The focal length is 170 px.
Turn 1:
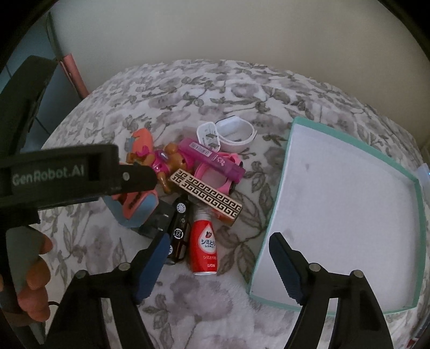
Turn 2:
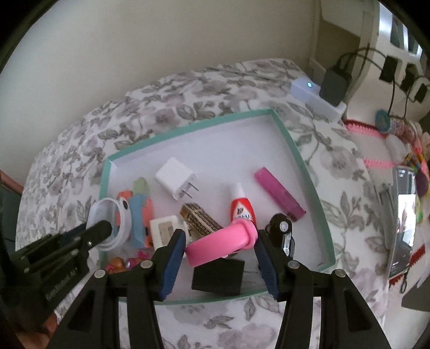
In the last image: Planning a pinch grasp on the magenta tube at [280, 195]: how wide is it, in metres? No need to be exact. 0.02 metres, roughly.
